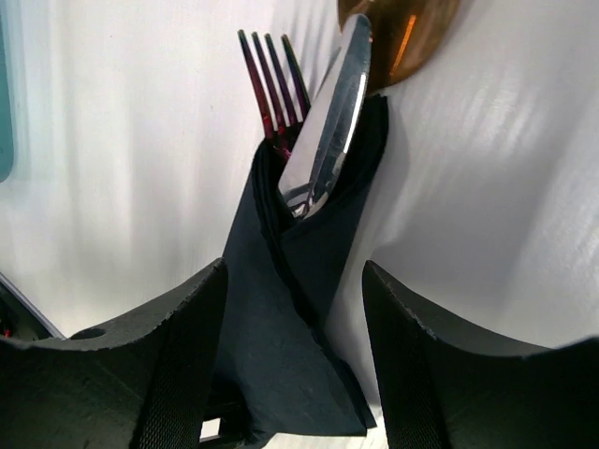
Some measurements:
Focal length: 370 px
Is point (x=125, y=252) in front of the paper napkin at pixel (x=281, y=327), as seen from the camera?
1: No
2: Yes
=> 1
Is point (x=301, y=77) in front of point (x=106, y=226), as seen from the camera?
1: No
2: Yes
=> 2
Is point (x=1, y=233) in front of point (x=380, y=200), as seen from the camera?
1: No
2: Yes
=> 1
